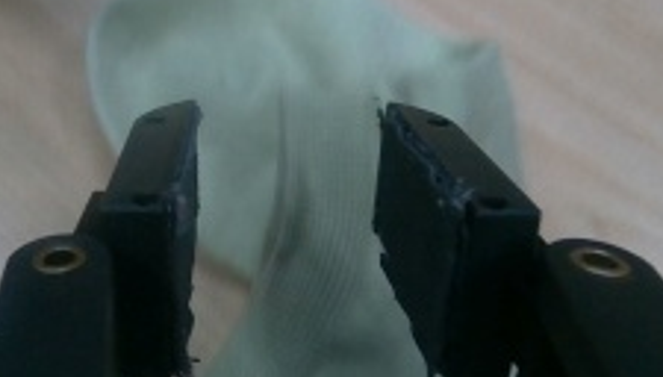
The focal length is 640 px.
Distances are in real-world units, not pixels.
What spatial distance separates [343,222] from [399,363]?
0.087 feet

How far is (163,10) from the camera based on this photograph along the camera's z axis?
15.7cm

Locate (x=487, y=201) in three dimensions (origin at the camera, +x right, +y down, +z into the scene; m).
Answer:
(0.017, 0.001, 0.078)

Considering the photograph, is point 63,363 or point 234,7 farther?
point 234,7

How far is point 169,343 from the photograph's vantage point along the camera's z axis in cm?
7.6

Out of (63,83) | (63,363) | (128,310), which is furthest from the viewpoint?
(63,83)

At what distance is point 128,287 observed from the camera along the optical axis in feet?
0.238

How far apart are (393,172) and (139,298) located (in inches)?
1.67

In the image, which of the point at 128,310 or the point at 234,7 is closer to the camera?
the point at 128,310

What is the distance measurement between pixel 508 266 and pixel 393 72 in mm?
87

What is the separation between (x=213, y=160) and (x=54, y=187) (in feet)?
0.125

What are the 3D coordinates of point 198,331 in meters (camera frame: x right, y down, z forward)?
(-0.025, 0.026, 0.119)

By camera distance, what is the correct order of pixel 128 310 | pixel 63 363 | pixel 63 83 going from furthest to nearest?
pixel 63 83 → pixel 128 310 → pixel 63 363

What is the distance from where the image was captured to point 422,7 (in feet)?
0.564

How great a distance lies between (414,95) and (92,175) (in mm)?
78

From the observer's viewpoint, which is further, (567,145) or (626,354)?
(567,145)

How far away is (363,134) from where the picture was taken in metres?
0.138

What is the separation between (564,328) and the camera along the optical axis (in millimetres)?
68

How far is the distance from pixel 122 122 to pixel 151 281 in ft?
0.269

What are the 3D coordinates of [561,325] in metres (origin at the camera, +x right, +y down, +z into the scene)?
(0.022, 0.013, 0.069)

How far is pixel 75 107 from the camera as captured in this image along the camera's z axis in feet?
0.485

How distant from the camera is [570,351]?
0.216ft

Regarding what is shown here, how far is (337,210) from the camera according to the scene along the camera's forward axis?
124mm
